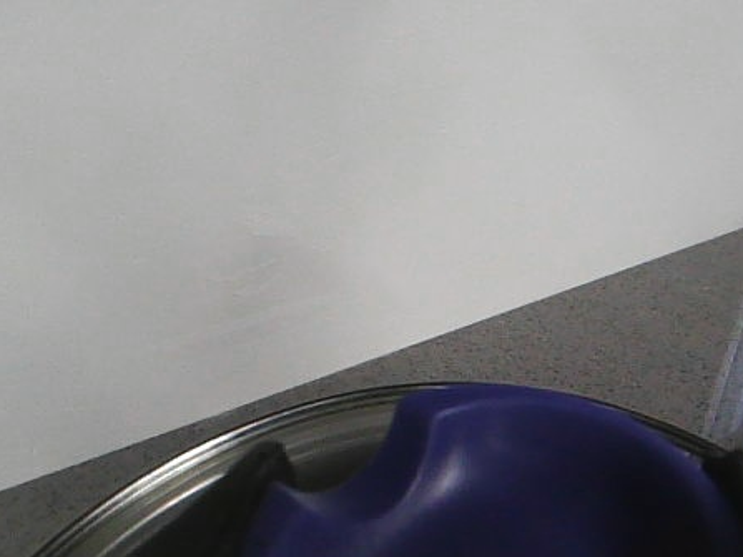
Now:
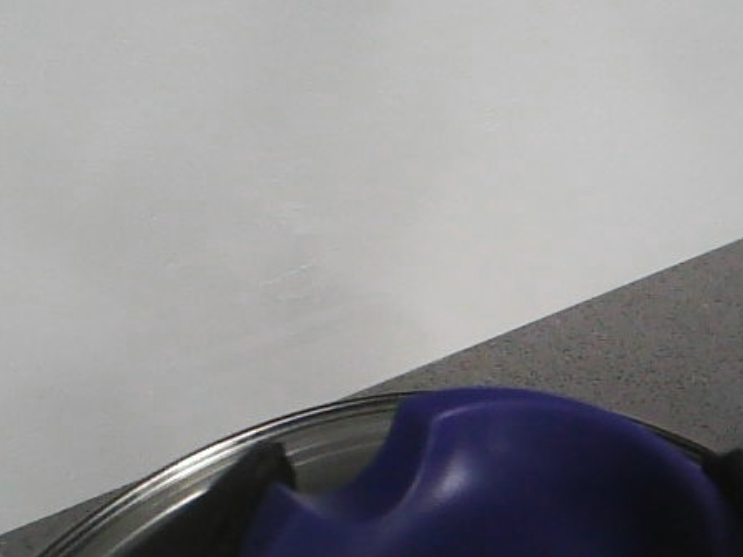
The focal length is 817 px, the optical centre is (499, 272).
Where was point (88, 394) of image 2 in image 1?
[53, 377]
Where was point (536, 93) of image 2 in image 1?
[490, 112]
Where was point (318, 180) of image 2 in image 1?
[280, 186]
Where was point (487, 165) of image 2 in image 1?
[441, 176]
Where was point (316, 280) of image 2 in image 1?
[274, 277]
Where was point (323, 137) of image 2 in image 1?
[286, 146]
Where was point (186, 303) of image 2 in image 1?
[150, 295]
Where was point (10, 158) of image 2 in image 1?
out of view
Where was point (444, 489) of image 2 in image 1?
moved
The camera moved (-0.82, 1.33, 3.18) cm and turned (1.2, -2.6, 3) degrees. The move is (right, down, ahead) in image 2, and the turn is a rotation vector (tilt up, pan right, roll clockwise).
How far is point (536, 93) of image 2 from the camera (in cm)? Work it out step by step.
Same point in image 1: (490, 112)
Lens distortion: small
Corrected for the turn = (490, 112) rotated by (-1.2, 2.6, -3) degrees = (519, 129)
Parallax in y = 129 − 93 = 36 px
Pixels from centre = 129 − 272 = -143 px
Depth = (focal length × move down − pixels from centre × move ahead) / parallax = (817 × 1.33 − (-143) × 3.18) / 36 = (1086.61 − (-454.74)) / 36 = 1541.35 / 36 = 42.8 cm
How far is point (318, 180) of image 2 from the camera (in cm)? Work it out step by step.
Same point in image 1: (280, 186)
Lens distortion: small
Corrected for the turn = (280, 186) rotated by (-1.2, 2.6, -3) degrees = (316, 215)
Parallax in y = 215 − 180 = 35 px
Pixels from centre = 215 − 272 = -57 px
Depth = (focal length × move down − pixels from centre × move ahead) / parallax = (817 × 1.33 − (-57) × 3.18) / 35 = (1086.61 − (-181.26)) / 35 = 1267.87 / 35 = 36.2 cm
